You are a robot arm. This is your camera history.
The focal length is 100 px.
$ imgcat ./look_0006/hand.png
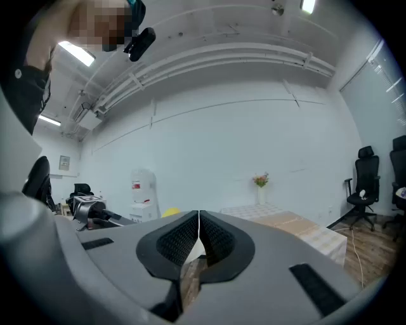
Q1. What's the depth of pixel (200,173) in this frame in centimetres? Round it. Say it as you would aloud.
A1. one hundred twenty centimetres

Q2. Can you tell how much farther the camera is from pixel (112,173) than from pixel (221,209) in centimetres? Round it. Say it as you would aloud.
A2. fifty-eight centimetres

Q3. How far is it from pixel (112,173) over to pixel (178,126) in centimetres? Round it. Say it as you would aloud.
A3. one hundred eighty centimetres

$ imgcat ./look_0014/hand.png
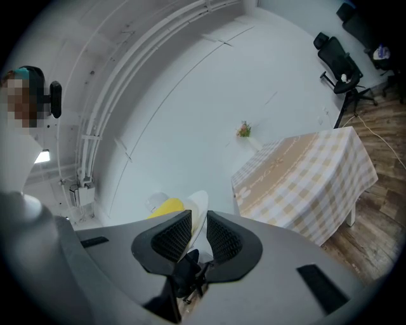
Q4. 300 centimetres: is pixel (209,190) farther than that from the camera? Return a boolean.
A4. false

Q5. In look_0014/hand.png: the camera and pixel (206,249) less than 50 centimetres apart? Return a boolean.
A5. false

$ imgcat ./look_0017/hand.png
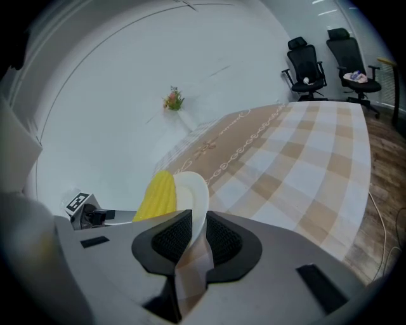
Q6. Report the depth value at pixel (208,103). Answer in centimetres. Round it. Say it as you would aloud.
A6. seventy-nine centimetres

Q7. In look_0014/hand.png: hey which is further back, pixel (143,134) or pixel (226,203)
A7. pixel (143,134)

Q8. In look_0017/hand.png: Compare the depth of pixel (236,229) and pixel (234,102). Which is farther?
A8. pixel (234,102)

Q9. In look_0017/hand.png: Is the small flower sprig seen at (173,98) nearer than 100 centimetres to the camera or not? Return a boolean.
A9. true

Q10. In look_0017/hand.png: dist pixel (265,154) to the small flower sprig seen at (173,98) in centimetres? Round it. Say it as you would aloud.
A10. seventy-one centimetres

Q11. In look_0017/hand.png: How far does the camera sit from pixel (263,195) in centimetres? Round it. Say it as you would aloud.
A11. ten centimetres

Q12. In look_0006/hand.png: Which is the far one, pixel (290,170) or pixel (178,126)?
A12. pixel (178,126)

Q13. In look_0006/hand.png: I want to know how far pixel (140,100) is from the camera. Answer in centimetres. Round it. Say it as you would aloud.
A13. one hundred seventy-seven centimetres

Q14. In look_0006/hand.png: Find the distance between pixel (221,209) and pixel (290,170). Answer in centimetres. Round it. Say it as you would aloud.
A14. ninety-nine centimetres

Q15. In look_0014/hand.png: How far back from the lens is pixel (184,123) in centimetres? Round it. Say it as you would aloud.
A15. one hundred nineteen centimetres

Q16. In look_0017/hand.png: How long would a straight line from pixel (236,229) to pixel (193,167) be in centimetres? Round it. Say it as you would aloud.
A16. twenty-two centimetres

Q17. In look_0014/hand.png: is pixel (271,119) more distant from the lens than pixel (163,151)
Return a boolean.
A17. false

